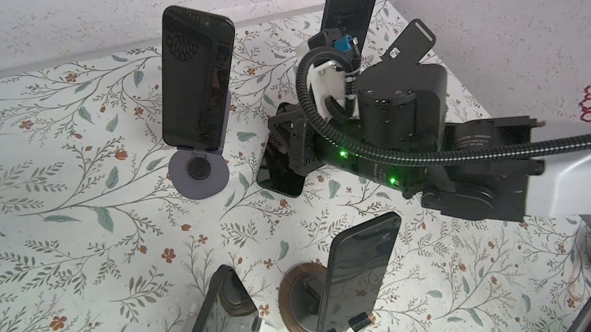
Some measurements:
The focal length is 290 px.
In photo terms, if a rope tied to the phone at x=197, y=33 is pulled leftwards, does the phone move toward the centre or away from the centre? away from the centre
To get the phone more centred, should the arm rotate the camera a bit right? no
